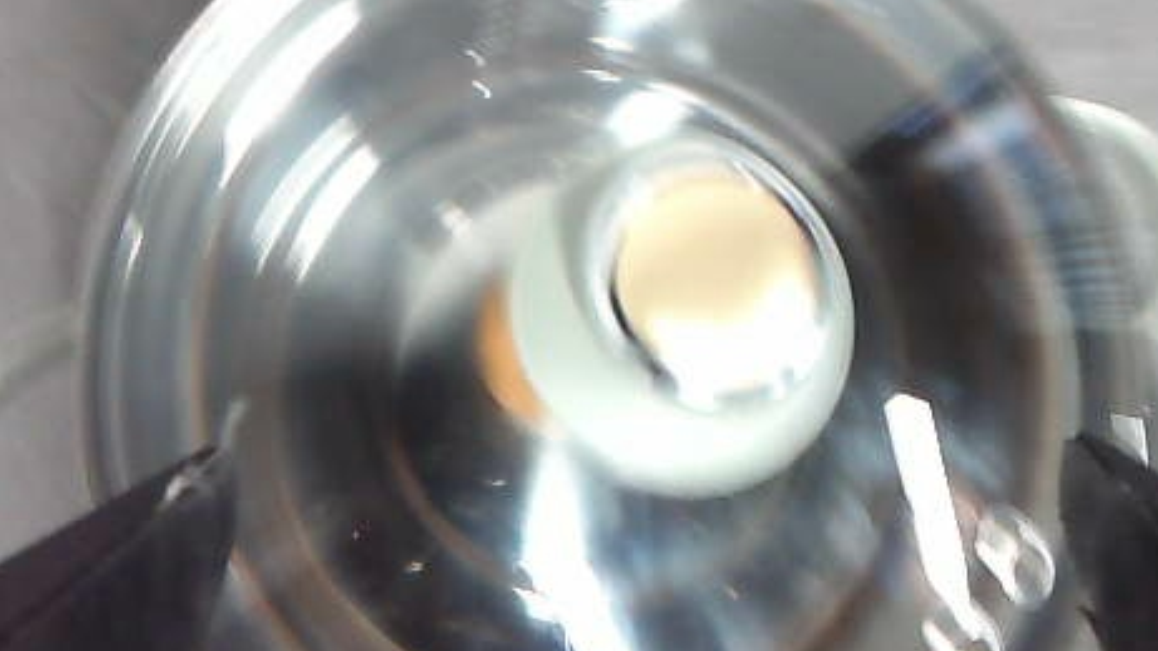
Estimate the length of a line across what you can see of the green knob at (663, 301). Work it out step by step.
Physical size ≈ 7.0 cm
Endpoints: (538, 219), (830, 412)
Size in the image = √((830 − 538)² + (412 − 219)²) = 350 px
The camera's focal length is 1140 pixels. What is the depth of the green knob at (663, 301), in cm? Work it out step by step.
Depth = focal length × physical size / size in the image = 1140 × 7.0 / 350 = 22.8 cm
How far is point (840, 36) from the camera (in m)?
0.31
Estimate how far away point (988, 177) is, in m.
0.30
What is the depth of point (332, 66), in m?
0.28
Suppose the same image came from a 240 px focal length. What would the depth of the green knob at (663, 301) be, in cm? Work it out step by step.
Depth = focal length × physical size / size in the image = 240 × 7.0 / 350 = 4.8 cm
